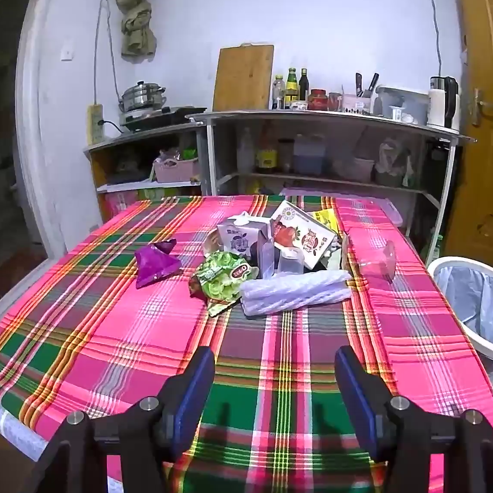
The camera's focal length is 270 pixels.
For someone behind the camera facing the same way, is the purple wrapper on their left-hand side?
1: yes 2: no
1
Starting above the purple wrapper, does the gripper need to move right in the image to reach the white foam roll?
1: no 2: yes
2
